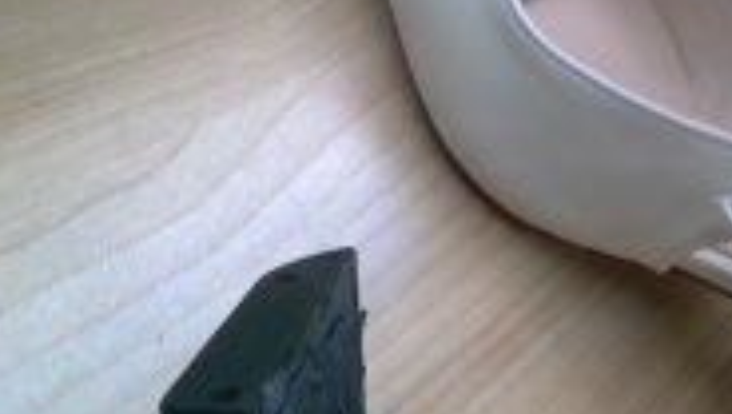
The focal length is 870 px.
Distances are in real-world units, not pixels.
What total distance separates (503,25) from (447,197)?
0.041 meters

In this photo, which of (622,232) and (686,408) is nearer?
(622,232)

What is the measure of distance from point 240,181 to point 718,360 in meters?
0.117

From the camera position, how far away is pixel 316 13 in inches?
7.96

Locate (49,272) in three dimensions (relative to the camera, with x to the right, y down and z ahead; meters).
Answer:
(-0.054, 0.012, 0.161)

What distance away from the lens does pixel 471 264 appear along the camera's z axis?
0.187m

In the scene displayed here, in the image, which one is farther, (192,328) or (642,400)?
(642,400)

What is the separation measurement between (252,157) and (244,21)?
32 millimetres

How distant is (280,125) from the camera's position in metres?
0.187

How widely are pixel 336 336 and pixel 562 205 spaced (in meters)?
0.088

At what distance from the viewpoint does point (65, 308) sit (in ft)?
0.521

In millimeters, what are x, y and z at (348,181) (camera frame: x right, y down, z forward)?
(-3, -5, 186)

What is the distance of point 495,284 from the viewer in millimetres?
186

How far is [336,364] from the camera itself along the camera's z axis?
0.093 meters

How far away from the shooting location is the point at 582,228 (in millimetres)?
170

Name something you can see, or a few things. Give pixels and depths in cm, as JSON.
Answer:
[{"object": "white shoe", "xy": [606, 125], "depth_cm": 15.6}]

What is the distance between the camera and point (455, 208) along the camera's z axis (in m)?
0.191

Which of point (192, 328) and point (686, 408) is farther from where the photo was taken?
point (686, 408)
